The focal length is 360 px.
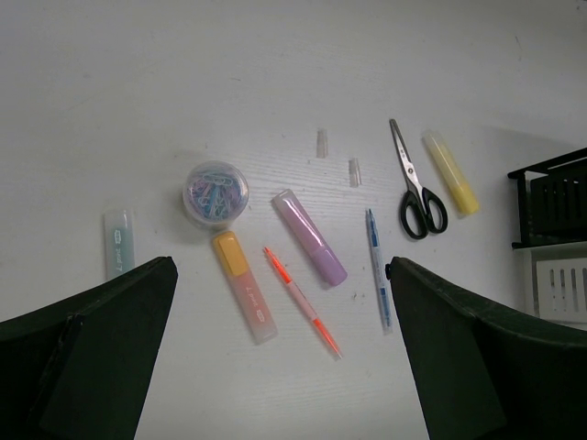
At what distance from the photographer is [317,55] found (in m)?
0.44

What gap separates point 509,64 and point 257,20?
0.39 m

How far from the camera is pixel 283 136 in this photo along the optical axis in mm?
410

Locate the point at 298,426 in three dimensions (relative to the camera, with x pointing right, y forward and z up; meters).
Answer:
(0.002, 0.366, -0.207)

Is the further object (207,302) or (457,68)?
(457,68)

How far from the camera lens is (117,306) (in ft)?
0.33

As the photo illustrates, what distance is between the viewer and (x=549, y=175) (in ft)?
1.51

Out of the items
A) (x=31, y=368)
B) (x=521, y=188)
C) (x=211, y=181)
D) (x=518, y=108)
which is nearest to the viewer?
(x=31, y=368)

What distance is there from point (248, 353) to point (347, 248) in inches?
6.17

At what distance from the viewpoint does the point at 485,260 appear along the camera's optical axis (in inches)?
18.62

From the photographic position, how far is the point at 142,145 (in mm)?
361

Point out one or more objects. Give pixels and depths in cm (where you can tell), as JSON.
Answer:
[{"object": "thin red-orange pen", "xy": [304, 302], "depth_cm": 38.3}, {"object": "orange marker", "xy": [243, 286], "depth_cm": 35.9}, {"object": "yellow marker", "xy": [449, 172], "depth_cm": 46.0}, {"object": "green marker", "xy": [116, 243], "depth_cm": 33.1}, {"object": "purple marker", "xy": [308, 237], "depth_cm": 38.8}, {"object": "clear tub", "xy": [214, 192]}]

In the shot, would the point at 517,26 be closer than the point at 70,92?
No

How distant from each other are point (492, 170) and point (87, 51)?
1.696 ft

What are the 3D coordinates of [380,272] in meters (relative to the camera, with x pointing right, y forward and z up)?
(0.098, 0.419, -0.055)

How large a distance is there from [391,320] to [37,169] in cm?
39.6

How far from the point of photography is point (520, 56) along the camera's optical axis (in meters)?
0.56

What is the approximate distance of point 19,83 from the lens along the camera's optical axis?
0.34 metres
